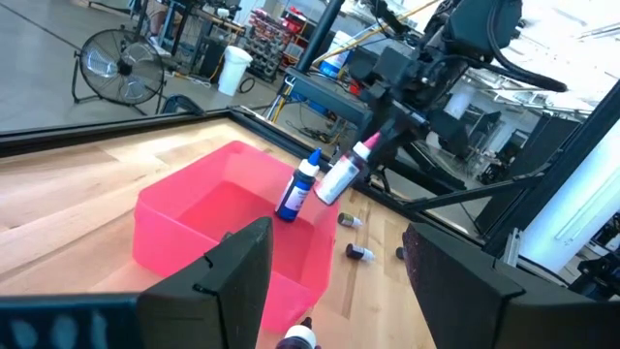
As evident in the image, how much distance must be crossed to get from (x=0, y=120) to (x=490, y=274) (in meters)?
2.033

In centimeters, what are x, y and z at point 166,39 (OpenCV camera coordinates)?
(-137.8, -130.2, 292.6)

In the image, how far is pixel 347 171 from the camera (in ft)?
1.457

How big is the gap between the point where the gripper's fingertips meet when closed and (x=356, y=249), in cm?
35.1

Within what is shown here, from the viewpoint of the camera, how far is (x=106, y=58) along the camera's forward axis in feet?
5.887

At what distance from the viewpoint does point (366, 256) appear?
1.504 ft

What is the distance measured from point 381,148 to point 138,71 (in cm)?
200.7

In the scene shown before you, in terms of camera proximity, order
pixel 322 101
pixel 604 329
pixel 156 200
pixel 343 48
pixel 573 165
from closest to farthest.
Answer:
pixel 604 329, pixel 156 200, pixel 573 165, pixel 322 101, pixel 343 48

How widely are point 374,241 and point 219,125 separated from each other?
382mm

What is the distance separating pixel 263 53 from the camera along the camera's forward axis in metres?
3.476

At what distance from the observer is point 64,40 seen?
2430 mm

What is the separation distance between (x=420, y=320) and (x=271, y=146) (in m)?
0.455

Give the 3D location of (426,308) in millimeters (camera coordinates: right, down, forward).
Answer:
(33, 38, 90)

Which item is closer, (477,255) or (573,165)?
(477,255)

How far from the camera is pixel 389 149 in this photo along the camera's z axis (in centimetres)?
42.5

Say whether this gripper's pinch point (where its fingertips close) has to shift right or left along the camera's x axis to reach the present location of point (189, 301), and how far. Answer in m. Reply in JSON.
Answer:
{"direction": "left", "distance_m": 0.028}

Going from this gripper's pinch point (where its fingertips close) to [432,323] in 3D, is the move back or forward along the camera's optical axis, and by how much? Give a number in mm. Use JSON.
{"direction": "back", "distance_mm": 23}

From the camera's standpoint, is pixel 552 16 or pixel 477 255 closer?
pixel 477 255

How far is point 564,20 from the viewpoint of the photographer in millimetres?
2747

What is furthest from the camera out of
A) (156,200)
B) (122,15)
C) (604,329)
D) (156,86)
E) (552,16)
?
(122,15)

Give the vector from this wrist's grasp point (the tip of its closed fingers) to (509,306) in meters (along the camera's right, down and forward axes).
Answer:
(0.027, 0.005, -0.051)

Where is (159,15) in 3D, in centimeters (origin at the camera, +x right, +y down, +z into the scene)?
(-141.1, -149.7, 285.9)

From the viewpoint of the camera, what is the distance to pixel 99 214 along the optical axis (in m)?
0.302

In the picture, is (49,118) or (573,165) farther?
(49,118)

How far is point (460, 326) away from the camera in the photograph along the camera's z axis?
74mm

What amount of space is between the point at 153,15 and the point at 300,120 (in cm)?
165.6

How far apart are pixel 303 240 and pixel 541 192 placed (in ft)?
1.708
